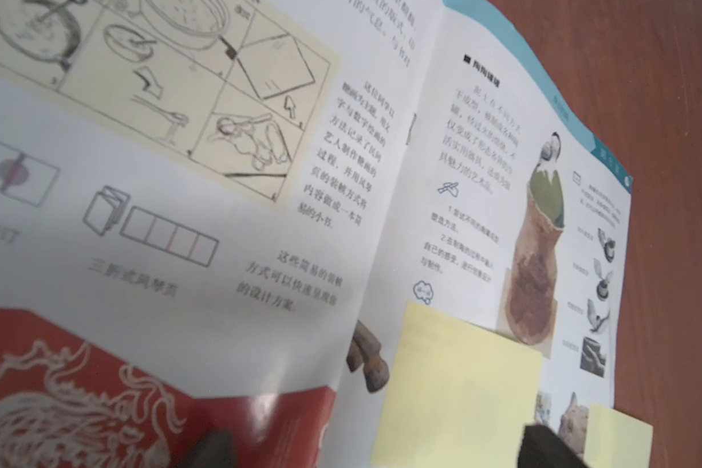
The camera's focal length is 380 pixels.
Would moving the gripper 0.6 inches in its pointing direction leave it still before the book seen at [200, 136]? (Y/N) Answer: Y
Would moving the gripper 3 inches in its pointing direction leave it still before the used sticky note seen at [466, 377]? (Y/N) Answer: N
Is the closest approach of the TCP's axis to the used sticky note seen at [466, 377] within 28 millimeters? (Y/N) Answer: N
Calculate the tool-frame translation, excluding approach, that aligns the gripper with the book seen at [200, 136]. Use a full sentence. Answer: To line the gripper up with the book seen at [200, 136] in its own frame, it should move 1.9 inches to the left and 2.4 inches up.
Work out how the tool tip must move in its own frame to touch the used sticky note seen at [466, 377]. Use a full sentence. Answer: The fingertips will meet the used sticky note seen at [466, 377] after a gripper-frame move of 1.3 inches to the right, 1.3 inches down and 1.8 inches forward.
